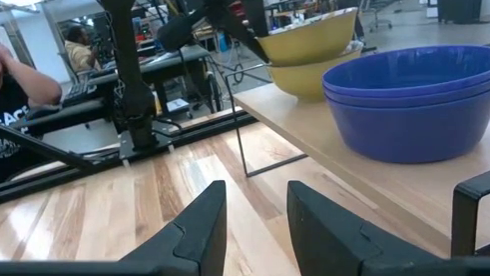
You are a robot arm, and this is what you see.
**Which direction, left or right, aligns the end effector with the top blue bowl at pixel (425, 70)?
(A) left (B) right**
B

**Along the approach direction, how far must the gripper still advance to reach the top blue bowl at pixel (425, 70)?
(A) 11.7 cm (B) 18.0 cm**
B

